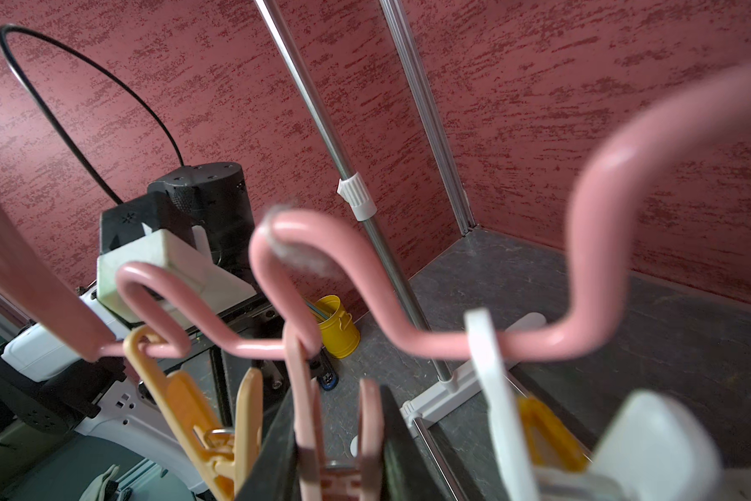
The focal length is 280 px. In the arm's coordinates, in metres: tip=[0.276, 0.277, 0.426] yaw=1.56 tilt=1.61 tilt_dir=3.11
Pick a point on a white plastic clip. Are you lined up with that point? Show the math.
White plastic clip: pixel (353, 190)
Spot straight below the gripper: (343, 404)
Offset right in the image ~ 0.011 m
Offset up in the image ~ 0.255 m
Image right, in the arm's axes = (cos(yaw), sin(yaw)) = (cos(1.56), sin(1.56)) = (0.011, 1.000)
Image up, in the arm's axes = (-sin(yaw), cos(yaw)) = (-1.000, 0.011)
Move = offset right * image right + offset up * image up = 0.011 * (0.011, 1.000) + 0.255 * (-1.000, 0.011) = (-0.255, 0.014) m
New position = tip + move = (0.276, 0.277) + (-0.255, 0.014) = (0.021, 0.291) m
Length of the move = sqrt((-0.255)**2 + 0.014**2) = 0.255 m
Lined up (within 0.02 m)? 0.255 >= 0.02, so no
